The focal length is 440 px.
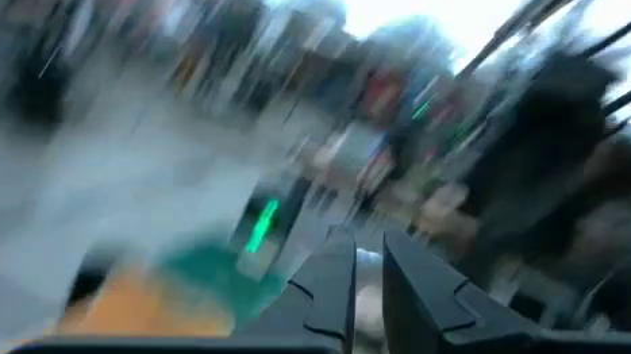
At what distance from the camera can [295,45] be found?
11.826 ft

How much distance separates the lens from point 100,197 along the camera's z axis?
254.1 centimetres

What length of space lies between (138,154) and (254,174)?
1.01 meters

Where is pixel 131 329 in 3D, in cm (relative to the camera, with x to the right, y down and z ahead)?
(-19.7, 16.3, 47.3)

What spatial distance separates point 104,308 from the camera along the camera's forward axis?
45.6 centimetres

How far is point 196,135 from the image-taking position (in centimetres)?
394.4

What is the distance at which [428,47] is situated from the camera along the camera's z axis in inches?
127.43

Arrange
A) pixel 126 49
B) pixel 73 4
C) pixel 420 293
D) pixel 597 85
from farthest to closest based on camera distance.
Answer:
pixel 126 49 → pixel 73 4 → pixel 597 85 → pixel 420 293

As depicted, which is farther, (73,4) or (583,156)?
(73,4)

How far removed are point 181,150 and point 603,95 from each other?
3821mm

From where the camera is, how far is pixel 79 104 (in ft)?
12.44

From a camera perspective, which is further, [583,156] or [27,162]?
[27,162]

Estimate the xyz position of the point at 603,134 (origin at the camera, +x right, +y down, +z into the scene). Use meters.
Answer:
(0.181, -0.027, 0.269)

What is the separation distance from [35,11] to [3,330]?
2668mm

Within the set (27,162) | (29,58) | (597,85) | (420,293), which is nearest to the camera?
(420,293)

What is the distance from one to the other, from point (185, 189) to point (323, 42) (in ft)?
5.25

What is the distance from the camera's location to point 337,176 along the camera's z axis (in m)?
1.67

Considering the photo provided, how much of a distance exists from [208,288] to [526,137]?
0.49 metres

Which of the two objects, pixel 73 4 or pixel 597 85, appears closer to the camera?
pixel 597 85

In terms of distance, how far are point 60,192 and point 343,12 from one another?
2.37 m

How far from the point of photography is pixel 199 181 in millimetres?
3340

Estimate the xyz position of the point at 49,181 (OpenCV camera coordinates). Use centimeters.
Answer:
(-149.2, 2.7, 247.6)

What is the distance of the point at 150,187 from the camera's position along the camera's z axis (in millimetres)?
2937
